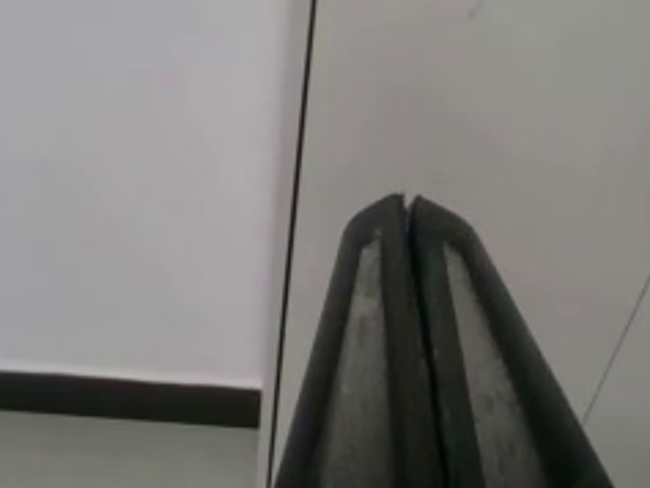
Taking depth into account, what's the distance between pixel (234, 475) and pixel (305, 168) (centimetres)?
61.3 cm

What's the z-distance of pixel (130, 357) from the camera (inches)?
40.0 in

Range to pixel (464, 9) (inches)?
17.5 in

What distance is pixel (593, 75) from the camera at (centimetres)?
47.5 cm

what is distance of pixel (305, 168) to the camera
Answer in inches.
19.7 in

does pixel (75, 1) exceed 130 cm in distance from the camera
no

